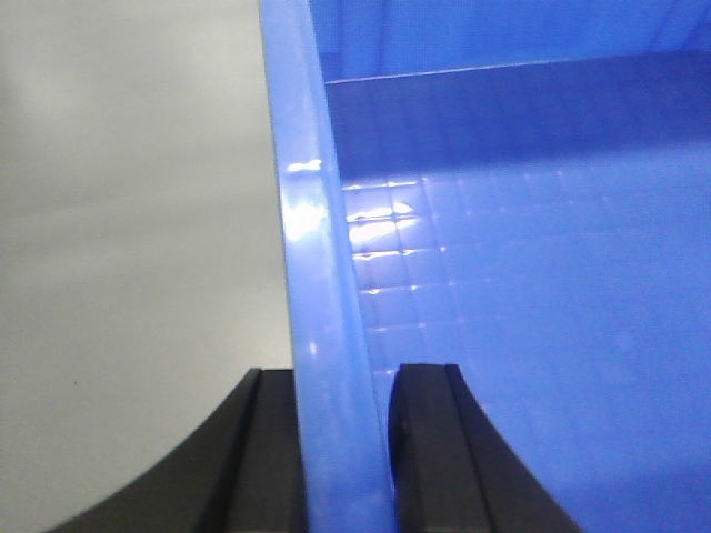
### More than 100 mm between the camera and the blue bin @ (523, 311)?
yes

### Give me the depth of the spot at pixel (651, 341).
It's roughly 27.5 cm from the lens.

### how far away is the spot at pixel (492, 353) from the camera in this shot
26.2 cm.

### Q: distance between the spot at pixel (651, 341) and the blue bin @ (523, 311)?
Close to 6.8 cm.

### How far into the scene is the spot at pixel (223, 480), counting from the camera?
It's about 7.6 cm away.

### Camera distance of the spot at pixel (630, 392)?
25.7 cm or so.

